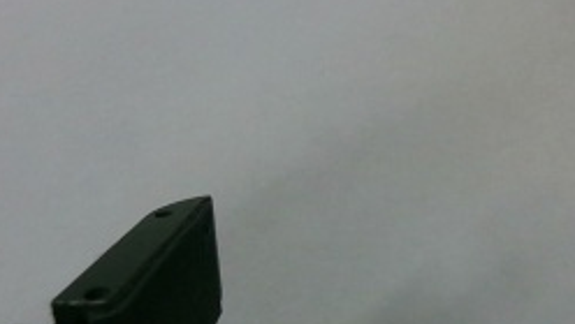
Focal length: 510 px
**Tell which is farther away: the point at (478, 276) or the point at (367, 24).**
the point at (367, 24)

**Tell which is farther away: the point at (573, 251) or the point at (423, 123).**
the point at (423, 123)

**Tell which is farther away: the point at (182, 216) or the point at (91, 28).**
the point at (91, 28)

